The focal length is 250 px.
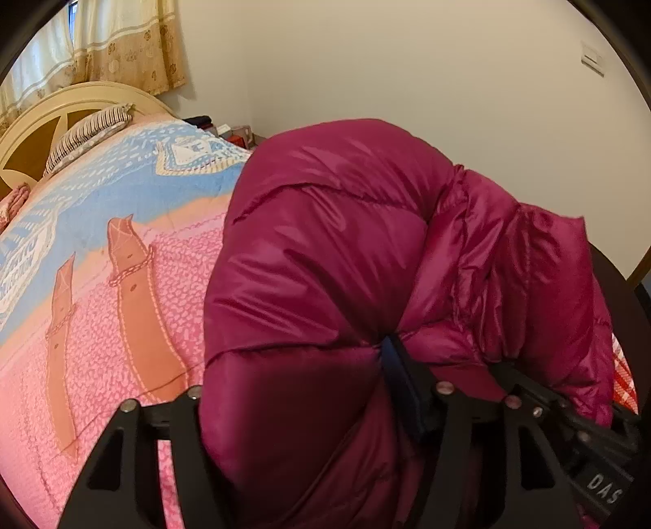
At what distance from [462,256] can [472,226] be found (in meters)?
0.017

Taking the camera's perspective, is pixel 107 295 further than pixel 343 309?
Yes

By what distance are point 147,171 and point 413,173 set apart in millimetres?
475

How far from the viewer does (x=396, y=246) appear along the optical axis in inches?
3.79

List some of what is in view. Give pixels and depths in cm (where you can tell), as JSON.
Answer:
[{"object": "jacket", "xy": [326, 293], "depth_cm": 8.2}, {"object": "bed", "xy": [102, 285]}, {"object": "striped pillow", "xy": [88, 132]}]

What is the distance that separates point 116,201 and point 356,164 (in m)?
0.412

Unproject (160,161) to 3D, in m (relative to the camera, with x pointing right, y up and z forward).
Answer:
(-0.312, 0.232, 0.375)

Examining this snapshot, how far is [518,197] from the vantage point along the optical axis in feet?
2.123

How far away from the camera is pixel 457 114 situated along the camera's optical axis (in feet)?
2.108

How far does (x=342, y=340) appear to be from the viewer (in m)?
0.083

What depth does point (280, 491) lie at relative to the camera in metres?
0.057

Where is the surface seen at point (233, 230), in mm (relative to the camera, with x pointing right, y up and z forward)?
(-33, 19, 92)

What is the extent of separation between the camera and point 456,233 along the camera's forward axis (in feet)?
0.337

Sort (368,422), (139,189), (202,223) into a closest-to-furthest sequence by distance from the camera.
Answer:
(368,422), (202,223), (139,189)

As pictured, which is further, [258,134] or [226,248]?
[258,134]

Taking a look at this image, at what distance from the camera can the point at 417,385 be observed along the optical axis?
0.074 meters

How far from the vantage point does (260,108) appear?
1416 mm

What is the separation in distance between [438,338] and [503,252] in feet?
0.171
